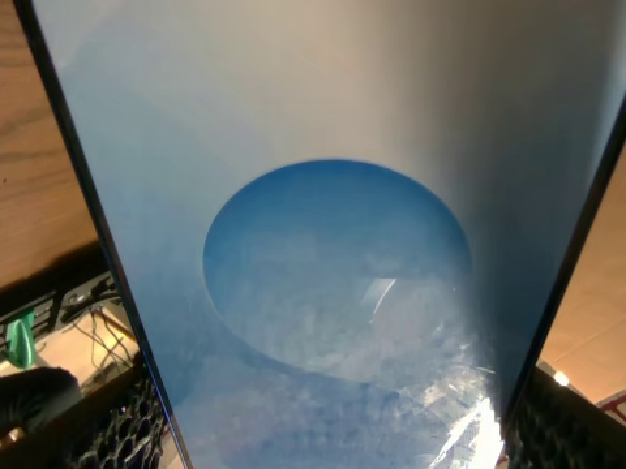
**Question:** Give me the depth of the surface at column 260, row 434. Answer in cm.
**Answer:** 9.2 cm

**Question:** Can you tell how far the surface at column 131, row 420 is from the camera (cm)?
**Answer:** 8.7 cm

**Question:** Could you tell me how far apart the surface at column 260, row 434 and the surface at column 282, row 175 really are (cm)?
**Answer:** 5.9 cm

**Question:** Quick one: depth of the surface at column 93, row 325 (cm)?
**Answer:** 52.4 cm

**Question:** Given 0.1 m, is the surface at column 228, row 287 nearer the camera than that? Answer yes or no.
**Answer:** yes

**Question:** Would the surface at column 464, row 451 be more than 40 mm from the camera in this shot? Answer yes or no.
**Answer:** yes

